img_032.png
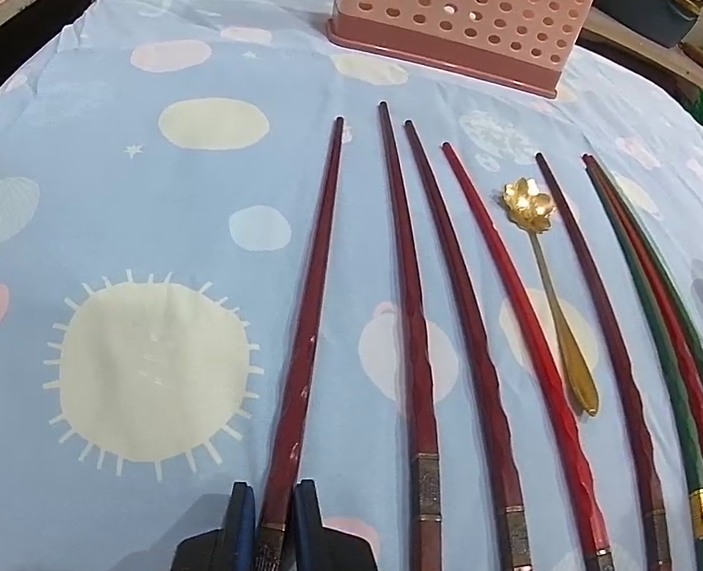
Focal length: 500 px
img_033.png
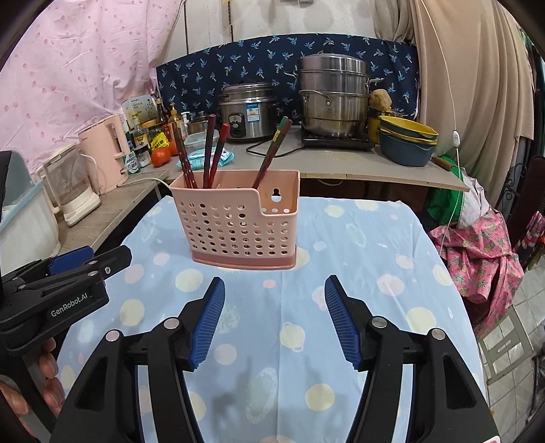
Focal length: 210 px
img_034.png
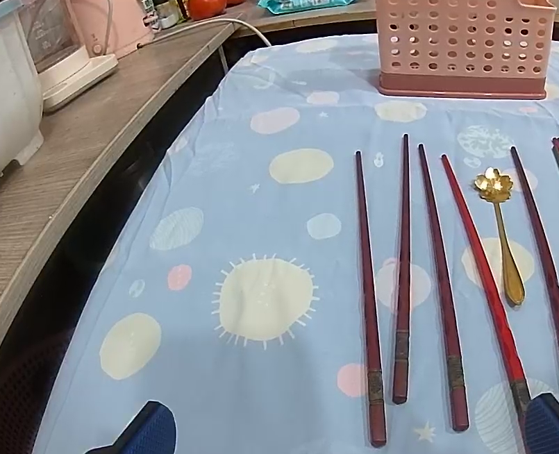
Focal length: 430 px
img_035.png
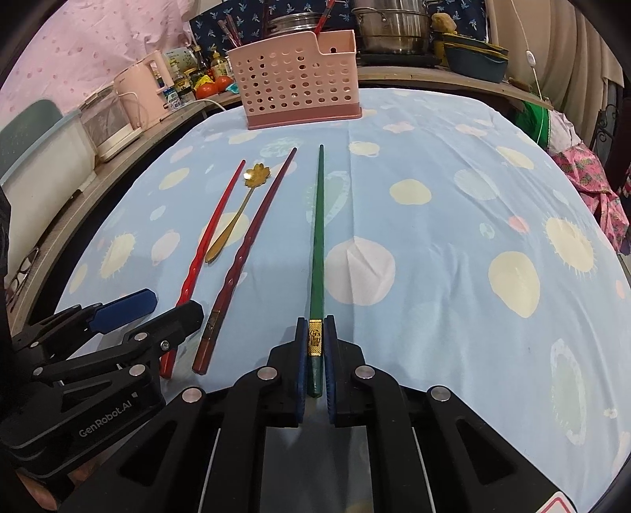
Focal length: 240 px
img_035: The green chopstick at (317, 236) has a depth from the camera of 6.5 in.
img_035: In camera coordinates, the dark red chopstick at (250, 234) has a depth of 6.9 in.
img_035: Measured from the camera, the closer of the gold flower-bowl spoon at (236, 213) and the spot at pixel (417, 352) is the spot at pixel (417, 352).
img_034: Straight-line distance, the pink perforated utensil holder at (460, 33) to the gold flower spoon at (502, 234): 8.9 in.
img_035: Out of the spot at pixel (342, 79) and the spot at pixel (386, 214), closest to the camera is the spot at pixel (386, 214).
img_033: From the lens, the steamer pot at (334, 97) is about 24.3 in away.
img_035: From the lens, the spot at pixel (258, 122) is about 13.3 in away.
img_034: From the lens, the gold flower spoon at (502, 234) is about 9.9 in away.
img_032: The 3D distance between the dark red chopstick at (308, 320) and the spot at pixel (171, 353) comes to 1.8 in.
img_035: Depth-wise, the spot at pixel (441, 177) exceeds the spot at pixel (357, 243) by 1.2 in.
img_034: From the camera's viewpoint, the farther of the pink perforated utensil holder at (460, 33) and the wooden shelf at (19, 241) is the pink perforated utensil holder.
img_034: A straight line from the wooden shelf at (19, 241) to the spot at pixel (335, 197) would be 10.0 in long.
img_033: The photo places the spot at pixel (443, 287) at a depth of 10.5 in.
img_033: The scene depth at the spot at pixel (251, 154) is 29.3 in.
